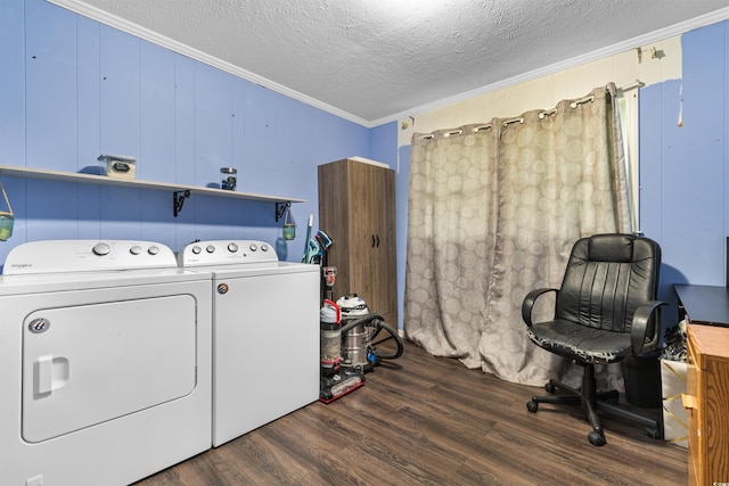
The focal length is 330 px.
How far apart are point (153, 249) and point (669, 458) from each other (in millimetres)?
2886

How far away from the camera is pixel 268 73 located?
104 inches

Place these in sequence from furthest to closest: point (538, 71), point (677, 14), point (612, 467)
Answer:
point (538, 71) → point (677, 14) → point (612, 467)

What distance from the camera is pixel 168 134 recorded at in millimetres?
2191

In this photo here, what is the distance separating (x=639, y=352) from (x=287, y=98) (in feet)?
9.96

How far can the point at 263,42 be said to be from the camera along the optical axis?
2.23 meters

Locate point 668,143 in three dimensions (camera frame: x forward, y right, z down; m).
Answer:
(2.12, 1.97, -0.64)

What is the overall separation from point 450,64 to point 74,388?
117 inches

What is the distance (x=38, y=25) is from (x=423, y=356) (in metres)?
3.41

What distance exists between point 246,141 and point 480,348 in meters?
2.53

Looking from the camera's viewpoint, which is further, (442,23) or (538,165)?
(538,165)

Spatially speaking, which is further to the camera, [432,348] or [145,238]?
[432,348]

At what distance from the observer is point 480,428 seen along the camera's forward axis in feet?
6.03

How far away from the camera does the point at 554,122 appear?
2.49 meters

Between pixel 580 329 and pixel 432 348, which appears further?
pixel 432 348

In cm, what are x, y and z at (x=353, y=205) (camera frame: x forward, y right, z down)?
(305, -10, -35)

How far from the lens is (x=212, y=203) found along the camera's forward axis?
7.92 ft

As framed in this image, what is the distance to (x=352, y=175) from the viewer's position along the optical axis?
3.05 m

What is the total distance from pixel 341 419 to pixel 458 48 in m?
2.59

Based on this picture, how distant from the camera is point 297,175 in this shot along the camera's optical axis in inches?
119

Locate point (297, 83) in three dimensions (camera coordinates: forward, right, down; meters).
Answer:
(2.81, -0.57, -1.37)

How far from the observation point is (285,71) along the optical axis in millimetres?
2613

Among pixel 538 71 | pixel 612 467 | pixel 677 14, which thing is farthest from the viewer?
pixel 538 71
